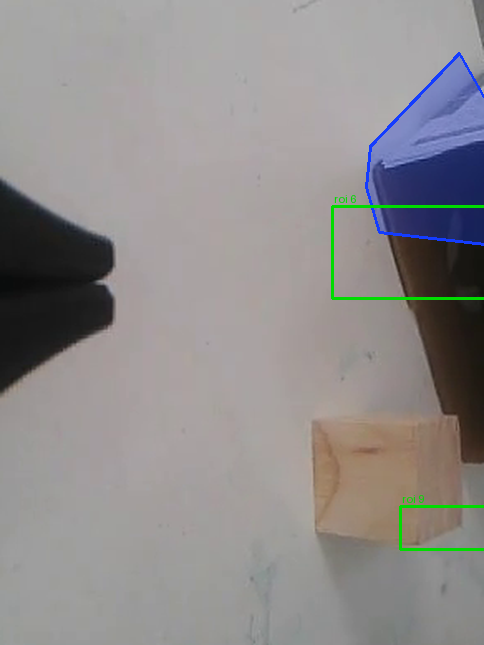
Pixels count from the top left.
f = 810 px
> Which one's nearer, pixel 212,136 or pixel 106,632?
Pixel 106,632.
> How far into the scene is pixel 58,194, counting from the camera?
31.2 cm.
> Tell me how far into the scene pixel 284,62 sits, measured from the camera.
43.9 cm.
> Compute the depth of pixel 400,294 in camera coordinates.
54.9 cm.
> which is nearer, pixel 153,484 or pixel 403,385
Pixel 153,484.
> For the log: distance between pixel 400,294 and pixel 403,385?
6.1 cm.
